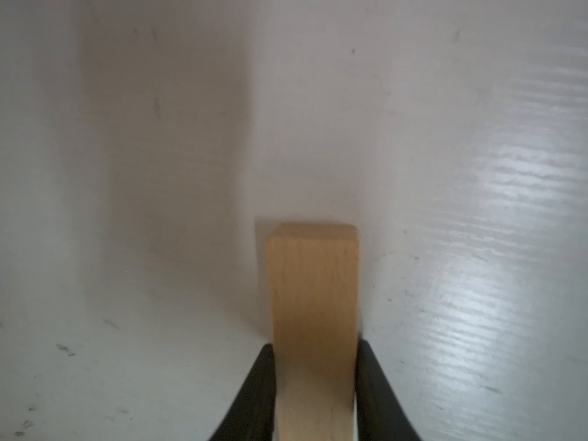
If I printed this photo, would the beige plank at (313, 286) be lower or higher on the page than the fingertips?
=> higher
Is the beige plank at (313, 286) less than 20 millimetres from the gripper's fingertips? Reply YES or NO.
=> NO
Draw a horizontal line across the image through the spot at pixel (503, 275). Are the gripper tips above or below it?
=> below
